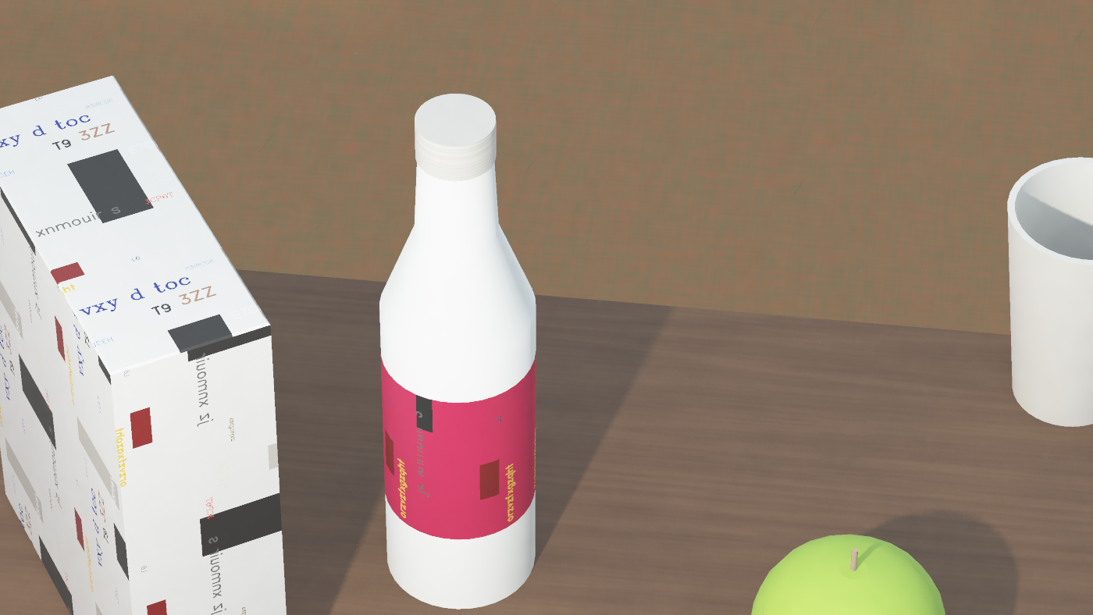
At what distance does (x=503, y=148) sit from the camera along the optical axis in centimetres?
311.4

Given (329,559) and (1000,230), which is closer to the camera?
(329,559)

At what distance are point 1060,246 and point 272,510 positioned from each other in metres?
0.381

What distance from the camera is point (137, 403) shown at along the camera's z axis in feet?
4.938

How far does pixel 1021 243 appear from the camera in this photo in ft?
5.582

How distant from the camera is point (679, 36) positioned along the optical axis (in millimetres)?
3211

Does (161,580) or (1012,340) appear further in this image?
(1012,340)

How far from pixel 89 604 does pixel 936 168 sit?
154.6cm

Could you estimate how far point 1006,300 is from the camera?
2.994 meters

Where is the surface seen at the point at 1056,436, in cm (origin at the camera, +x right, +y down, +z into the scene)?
(21.3, 5.4, 175.8)

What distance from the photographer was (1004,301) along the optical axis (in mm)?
2994

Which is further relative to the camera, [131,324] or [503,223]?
[503,223]

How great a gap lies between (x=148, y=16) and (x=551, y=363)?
4.885 feet

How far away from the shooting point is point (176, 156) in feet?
10.189

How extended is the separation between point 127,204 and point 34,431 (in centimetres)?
12.8

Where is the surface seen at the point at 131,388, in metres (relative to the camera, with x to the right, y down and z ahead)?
(-0.148, 0.029, 1.499)

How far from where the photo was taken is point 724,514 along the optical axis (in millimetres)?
1724
